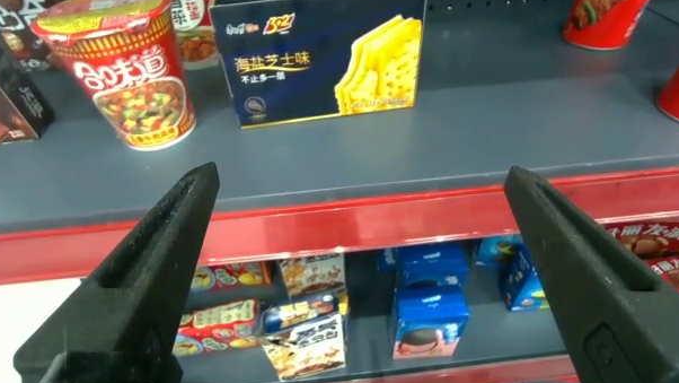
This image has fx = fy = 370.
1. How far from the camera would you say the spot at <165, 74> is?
Maybe 27.5 cm.
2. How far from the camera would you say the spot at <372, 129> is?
Maybe 31.7 cm.
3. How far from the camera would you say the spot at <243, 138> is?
Maybe 31.6 cm.
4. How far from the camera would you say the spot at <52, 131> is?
Maybe 33.8 cm.
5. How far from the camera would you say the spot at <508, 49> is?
Maybe 42.2 cm.
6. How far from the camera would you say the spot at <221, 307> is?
Maybe 55.1 cm.
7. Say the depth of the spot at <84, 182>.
I'd estimate 28.6 cm.
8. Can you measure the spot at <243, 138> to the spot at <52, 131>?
Approximately 18.8 cm.
